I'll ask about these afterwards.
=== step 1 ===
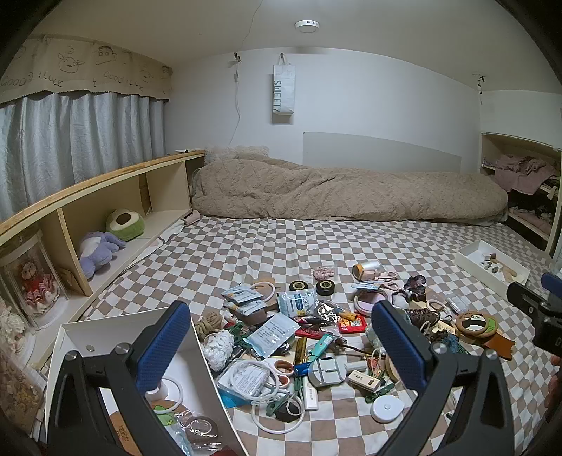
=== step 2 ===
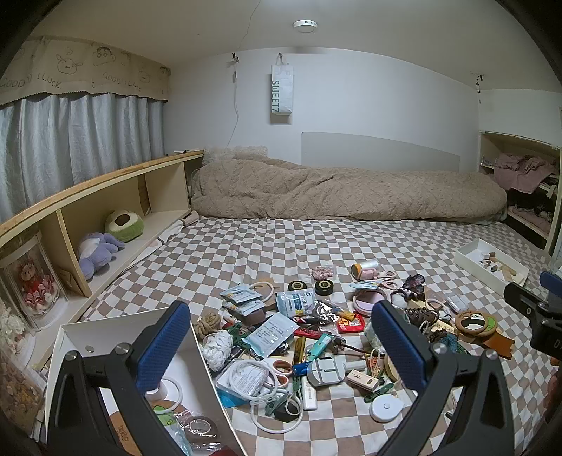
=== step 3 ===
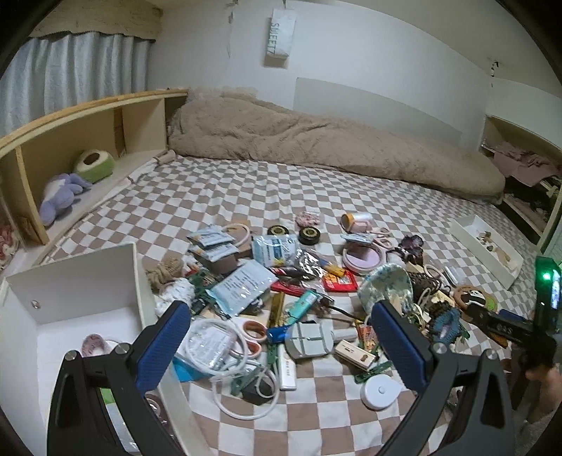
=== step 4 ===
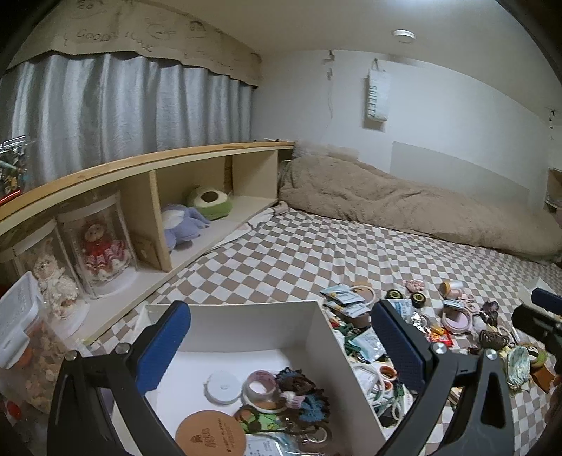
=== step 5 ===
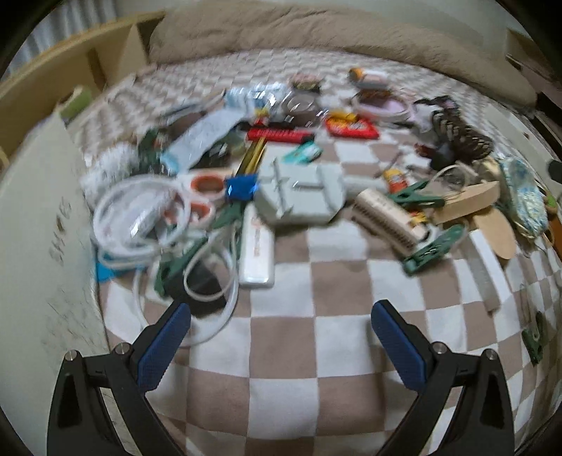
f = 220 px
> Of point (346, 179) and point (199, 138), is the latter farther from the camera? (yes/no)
yes
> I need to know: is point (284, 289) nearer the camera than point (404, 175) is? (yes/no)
yes
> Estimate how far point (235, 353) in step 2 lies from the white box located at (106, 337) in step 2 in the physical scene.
247 mm
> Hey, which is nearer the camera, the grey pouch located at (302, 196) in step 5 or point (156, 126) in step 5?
Closer: the grey pouch located at (302, 196) in step 5
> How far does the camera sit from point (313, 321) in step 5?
Point (313, 321) in step 5 sits about 123 mm away.
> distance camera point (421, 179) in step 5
Maybe 177 mm.
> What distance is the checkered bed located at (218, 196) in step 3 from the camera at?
It's 584 mm away.
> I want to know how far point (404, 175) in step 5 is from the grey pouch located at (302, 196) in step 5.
118 mm or so.
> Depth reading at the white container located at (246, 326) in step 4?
The depth is 310 mm.
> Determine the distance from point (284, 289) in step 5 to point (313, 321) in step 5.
My estimate is 28 mm.
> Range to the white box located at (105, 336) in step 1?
Its depth is about 257 mm.
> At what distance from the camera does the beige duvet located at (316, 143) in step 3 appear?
Estimated at 854 mm.
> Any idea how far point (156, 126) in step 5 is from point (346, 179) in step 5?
I'd say 309 mm.
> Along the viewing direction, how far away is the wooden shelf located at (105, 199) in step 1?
It's about 679 mm away.
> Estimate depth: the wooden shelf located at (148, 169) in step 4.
Around 360 mm.
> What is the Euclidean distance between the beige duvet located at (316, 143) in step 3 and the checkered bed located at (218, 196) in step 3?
Best guess: 518 mm.
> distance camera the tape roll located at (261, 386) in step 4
Its depth is about 262 mm.
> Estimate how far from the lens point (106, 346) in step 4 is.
It's about 277 mm away.
